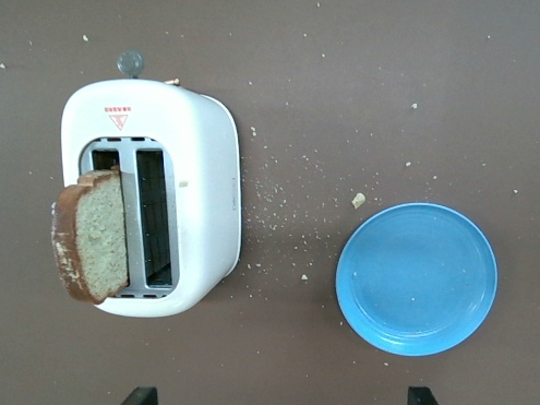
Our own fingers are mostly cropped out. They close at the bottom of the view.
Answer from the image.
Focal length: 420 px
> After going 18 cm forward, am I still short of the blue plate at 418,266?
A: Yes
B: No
A
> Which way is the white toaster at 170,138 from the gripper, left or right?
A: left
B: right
A
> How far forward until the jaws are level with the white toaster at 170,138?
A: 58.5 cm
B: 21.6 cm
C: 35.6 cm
B
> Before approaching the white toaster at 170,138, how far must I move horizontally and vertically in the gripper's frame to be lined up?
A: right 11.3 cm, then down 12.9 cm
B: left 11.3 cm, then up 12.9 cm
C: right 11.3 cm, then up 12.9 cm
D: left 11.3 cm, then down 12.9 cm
B
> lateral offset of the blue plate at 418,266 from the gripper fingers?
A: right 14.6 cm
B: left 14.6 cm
A
